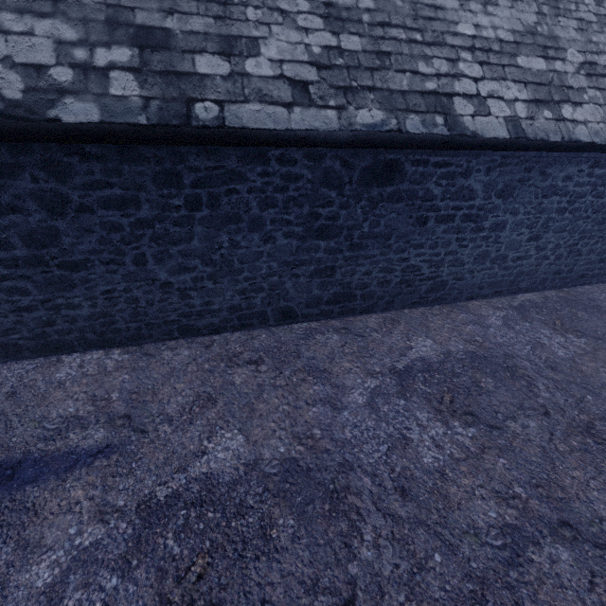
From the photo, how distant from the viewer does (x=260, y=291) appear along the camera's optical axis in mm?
4609

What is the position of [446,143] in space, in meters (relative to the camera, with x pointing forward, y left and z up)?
(3.89, -1.84, 2.05)

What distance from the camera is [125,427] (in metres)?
3.46

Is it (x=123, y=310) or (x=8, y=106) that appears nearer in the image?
(x=8, y=106)

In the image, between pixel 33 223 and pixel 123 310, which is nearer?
pixel 33 223

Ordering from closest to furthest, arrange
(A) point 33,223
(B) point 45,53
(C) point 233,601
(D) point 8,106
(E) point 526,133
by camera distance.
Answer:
(C) point 233,601, (D) point 8,106, (B) point 45,53, (A) point 33,223, (E) point 526,133

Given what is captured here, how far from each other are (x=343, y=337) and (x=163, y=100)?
3826 mm

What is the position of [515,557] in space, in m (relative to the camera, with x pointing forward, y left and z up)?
(2.67, -1.87, -2.24)

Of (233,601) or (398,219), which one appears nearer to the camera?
(233,601)

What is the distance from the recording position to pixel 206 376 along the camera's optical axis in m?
4.14

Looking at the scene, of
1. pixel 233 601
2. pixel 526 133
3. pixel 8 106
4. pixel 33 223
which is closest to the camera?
pixel 233 601

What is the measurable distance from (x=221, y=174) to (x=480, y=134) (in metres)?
3.38

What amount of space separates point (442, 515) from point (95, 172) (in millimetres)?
4932

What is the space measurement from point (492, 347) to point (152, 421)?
5.09 meters

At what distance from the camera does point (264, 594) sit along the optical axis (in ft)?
7.83

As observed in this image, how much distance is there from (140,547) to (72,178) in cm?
360

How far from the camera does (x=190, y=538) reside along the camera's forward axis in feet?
8.71

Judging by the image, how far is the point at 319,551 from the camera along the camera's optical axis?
2629 millimetres

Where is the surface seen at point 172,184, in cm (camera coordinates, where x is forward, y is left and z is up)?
(347, 149, 136)

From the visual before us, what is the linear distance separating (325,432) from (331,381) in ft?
2.57

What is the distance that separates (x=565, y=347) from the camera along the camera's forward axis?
16.5ft

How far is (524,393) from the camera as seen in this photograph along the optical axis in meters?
4.20

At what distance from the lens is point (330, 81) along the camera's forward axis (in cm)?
362
